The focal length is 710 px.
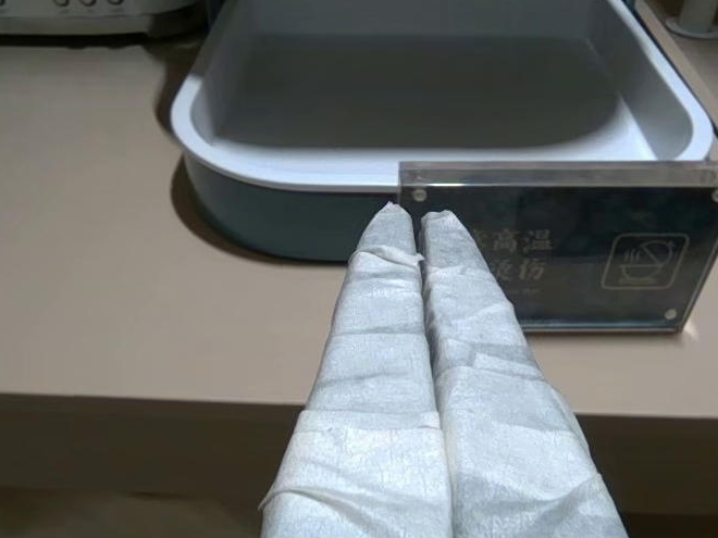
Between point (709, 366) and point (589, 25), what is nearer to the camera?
point (709, 366)

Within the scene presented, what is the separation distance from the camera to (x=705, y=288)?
14.31 inches

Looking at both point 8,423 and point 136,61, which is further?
point 136,61

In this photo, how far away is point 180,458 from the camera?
0.335 meters

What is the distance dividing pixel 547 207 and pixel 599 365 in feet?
0.268

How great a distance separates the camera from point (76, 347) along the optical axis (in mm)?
331

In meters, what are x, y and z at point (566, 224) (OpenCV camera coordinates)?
(0.088, -0.019, 0.302)

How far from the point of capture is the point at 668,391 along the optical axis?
1.028 ft

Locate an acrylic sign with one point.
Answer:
(570, 245)

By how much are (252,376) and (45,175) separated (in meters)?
0.220

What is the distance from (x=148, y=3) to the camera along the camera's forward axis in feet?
1.890

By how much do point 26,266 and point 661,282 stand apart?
32.0 centimetres

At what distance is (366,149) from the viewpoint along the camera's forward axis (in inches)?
18.08

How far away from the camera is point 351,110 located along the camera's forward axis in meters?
0.500

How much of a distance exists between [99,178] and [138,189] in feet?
0.101

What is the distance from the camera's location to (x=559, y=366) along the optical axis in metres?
0.323

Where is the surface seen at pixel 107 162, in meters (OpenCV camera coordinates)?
(-0.161, -0.068, 0.450)

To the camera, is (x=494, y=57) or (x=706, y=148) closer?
(x=706, y=148)
